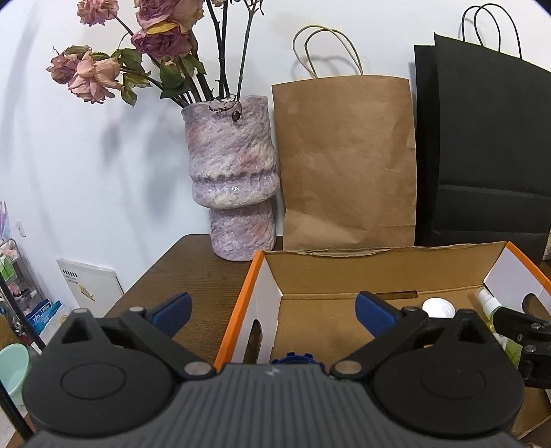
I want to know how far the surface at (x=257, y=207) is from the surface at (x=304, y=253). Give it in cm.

About 12.4 cm apart.

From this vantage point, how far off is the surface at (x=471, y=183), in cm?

Depth: 25.6 cm.

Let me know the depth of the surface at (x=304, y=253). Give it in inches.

Roughly 10.7 in from the viewpoint.

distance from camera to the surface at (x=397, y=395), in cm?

4.4 cm or so.

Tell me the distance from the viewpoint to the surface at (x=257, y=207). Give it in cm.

That's 36.7 cm.

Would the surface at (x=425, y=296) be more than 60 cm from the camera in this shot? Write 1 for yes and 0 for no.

0

